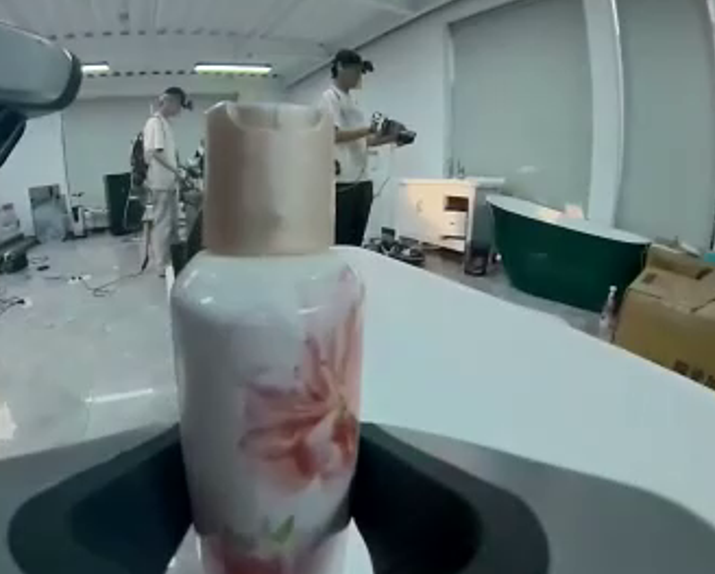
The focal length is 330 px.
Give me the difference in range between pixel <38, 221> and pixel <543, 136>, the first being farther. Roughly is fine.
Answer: roughly 1.0 m
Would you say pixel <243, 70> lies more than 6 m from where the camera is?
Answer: no
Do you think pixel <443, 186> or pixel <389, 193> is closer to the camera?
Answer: pixel <443, 186>
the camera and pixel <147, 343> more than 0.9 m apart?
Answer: yes
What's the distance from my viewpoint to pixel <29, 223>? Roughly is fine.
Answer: roughly 3.8 m
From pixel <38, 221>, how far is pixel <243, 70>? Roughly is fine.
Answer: roughly 4.4 m
